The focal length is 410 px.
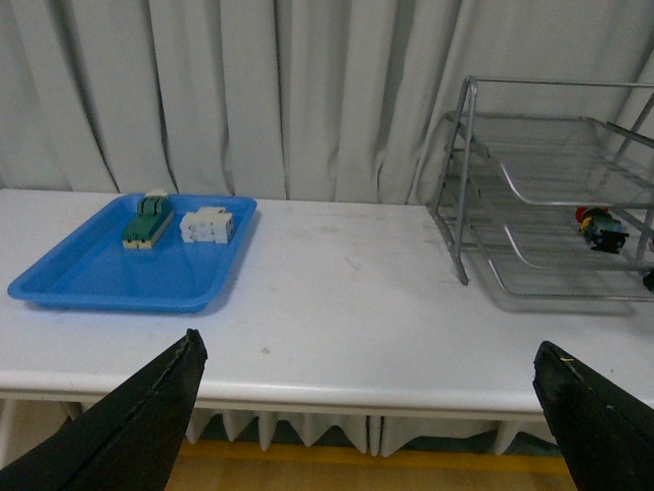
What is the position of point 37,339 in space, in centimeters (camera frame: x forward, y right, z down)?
(46.4, -33.3, 10.0)

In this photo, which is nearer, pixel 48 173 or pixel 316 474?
pixel 48 173

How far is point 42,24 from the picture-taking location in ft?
2.037

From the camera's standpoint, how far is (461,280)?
58.6cm

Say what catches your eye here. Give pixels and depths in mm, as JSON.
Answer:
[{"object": "white block", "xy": [207, 224], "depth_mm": 641}, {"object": "green block", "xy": [148, 220], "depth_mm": 649}]

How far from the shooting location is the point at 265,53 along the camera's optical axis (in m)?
0.644

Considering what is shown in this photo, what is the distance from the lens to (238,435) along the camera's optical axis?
45.68 inches

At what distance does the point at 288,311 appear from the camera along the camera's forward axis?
51.9 centimetres

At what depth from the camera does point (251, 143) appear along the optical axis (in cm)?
73.4

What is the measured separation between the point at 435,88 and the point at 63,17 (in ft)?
1.978

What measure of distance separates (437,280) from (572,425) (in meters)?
0.513

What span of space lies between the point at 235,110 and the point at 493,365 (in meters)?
0.560

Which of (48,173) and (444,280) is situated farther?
(48,173)

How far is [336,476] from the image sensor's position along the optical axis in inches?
42.29

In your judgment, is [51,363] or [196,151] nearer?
[51,363]

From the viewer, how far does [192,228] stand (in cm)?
64.6

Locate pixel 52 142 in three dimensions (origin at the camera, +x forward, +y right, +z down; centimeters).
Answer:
(73.2, -49.7, -19.7)

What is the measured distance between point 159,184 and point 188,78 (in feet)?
0.708
